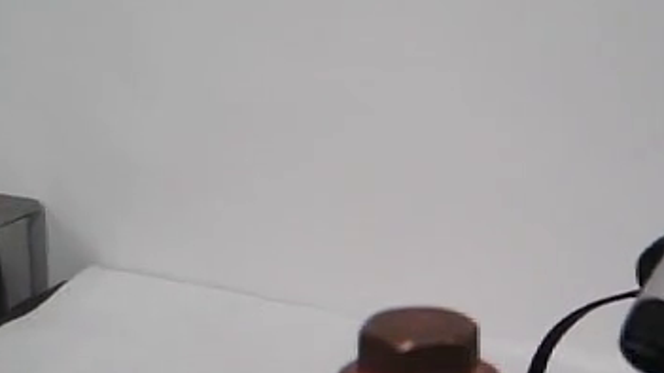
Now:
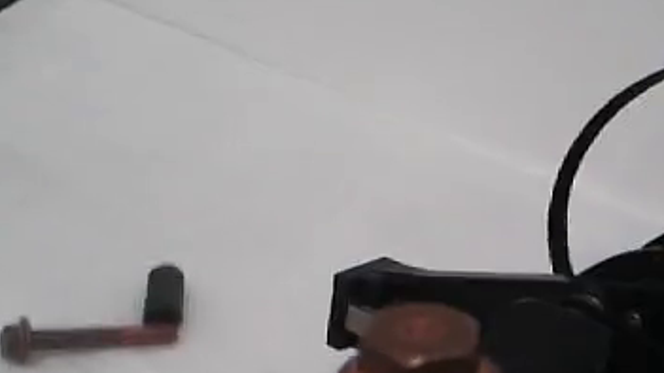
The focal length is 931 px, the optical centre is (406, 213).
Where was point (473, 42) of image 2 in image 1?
[481, 250]
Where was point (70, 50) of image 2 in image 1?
[106, 330]
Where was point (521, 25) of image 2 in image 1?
[522, 226]
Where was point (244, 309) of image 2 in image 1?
out of view
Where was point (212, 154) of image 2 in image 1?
out of view
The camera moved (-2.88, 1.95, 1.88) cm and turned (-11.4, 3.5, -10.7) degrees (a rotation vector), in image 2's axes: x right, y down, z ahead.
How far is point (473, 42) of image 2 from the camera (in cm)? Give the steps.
In image 1: (481, 250)
Lens distortion: small
With the camera's turn undone = (481, 250) rotated by (11.4, -3.5, 10.7) degrees = (434, 73)
Disparity in x = 434 − 473 = -39 px
Pixels from centre = 434 − 406 = 28 px
Depth = (focal length × move right − pixels from centre × move ahead) / disparity = (931 × (-2.88) − 28 × 1.88) / (-39) = (-2681.28 − 52.64) / (-39) = -2733.92 / (-39) = 70.1 cm
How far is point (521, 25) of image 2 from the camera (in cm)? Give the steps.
In image 1: (522, 226)
Lens distortion: small
With the camera's turn undone = (522, 226) rotated by (11.4, -3.5, 10.7) degrees = (479, 57)
Disparity in x = 479 − 521 = -42 px
Pixels from centre = 479 − 406 = 73 px
Depth = (focal length × move right − pixels from centre × move ahead) / disparity = (931 × (-2.88) − 73 × 1.88) / (-42) = (-2681.28 − 137.24) / (-42) = -2818.52 / (-42) = 67.1 cm
